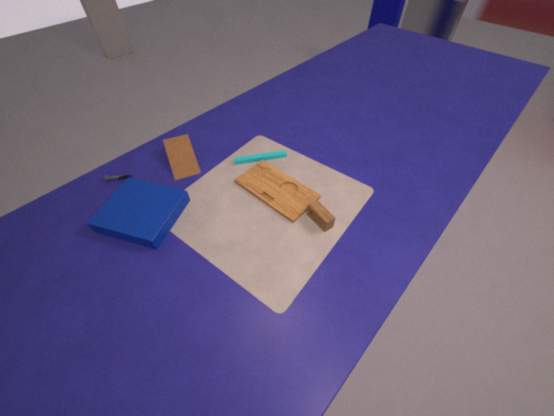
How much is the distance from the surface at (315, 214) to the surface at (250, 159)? 25 cm
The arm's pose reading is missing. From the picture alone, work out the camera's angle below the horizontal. 50 deg
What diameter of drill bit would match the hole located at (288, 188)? 5 cm
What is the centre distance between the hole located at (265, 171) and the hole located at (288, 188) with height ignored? 8 cm
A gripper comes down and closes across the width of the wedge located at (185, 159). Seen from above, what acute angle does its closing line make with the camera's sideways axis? 23 deg
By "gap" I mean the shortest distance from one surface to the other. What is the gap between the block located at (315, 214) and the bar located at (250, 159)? 19 cm
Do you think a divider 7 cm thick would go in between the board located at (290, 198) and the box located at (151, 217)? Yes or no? yes
